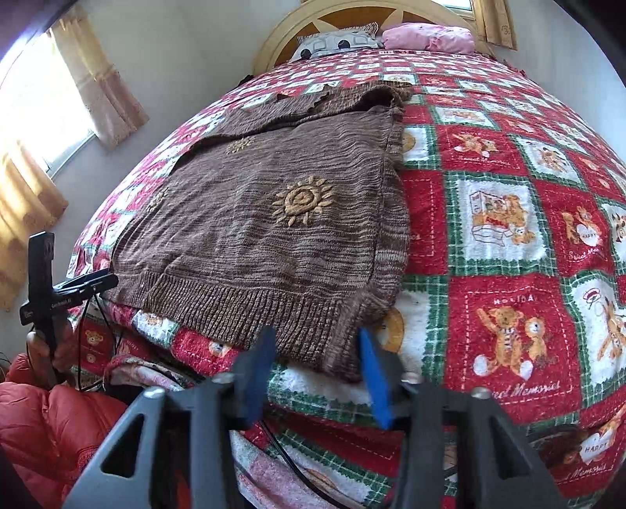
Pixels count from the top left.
Would you say point (x=258, y=161) is behind point (x=515, y=180), depth-wise, from the camera's view?
Yes

Point (x=120, y=210) further away than point (x=119, y=228)?
Yes

How far away from the viewer does point (x=364, y=95) sit in m? Just the number.
0.259

What depth would a depth sensor at the camera report for point (x=311, y=435) in m? Just the number.
0.145

Check whether the distance from the camera to point (x=490, y=217) exceeds 0.2 m.
No

